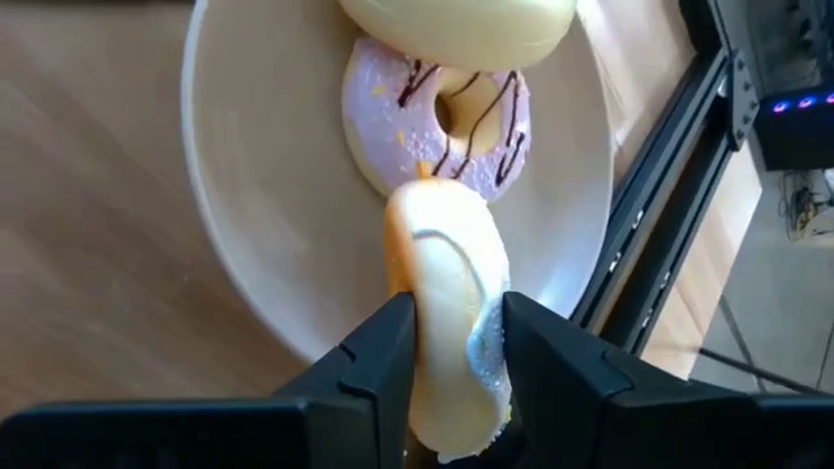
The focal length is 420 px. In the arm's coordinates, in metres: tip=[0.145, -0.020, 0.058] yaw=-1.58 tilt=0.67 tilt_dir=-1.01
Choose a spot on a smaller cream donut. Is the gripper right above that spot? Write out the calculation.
Smaller cream donut: at (443, 282)
Where the gripper would land: (465, 306)
Offset right in the image ≈ -0.009 m
Offset up in the image ≈ 0.007 m
Image right, in the arm's axes = (cos(yaw), sin(yaw)) = (cos(-1.58), sin(-1.58)) = (-0.009, -1.000)
Image up, in the arm's axes = (-sin(yaw), cos(yaw)) = (1.000, -0.009)
Move = offset right * image right + offset up * image up = -0.009 * (-0.009, -1.000) + 0.007 * (1.000, -0.009) = (0.007, 0.009) m
Target = tip + move = (0.145, -0.020) + (0.007, 0.009) = (0.152, -0.011) m
Distance to move = sqrt(0.007^2 + 0.009^2) = 0.011 m
Lined up (within 0.02 m)? 0.011 < 0.02, so yes
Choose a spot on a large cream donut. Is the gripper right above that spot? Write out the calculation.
Large cream donut: at (455, 20)
Where the gripper would land: (465, 306)
Offset right in the image ≈ 0.006 m (measured in the arm's xy plane; from this camera angle, the point appears left of the landing spot)
Offset up in the image ≈ 0.080 m
Image right, in the arm's axes = (cos(yaw), sin(yaw)) = (cos(-1.58), sin(-1.58)) = (-0.009, -1.000)
Image up, in the arm's axes = (-sin(yaw), cos(yaw)) = (1.000, -0.009)
Move = offset right * image right + offset up * image up = 0.006 * (-0.009, -1.000) + 0.080 * (1.000, -0.009) = (0.080, -0.007) m
Target = tip + move = (0.145, -0.020) + (0.080, -0.007) = (0.225, -0.027) m
Distance to move = sqrt(0.080^2 + (-0.007)^2) = 0.080 m
Lined up (within 0.02 m)? 0.080 >= 0.02, so no
